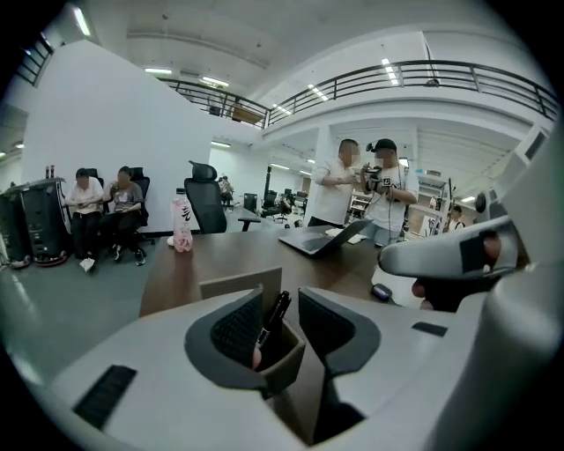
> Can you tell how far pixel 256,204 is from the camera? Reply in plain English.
Relative to the camera, pixel 256,204 sits at a depth of 572.2 cm.
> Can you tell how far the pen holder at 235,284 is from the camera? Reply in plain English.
Relative to the camera, the pen holder at 235,284 sits at a depth of 11.2 cm.
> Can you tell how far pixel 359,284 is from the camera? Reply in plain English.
Relative to the camera, pixel 359,284 sits at a depth of 37.1 cm.
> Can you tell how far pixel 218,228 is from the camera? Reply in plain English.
Relative to the camera, pixel 218,228 sits at a depth of 118.7 cm.
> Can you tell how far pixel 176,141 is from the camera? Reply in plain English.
Relative to the camera, pixel 176,141 sits at a depth of 157.8 cm.
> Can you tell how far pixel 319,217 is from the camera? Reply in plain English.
Relative to the camera, pixel 319,217 sits at a depth of 139.8 cm.
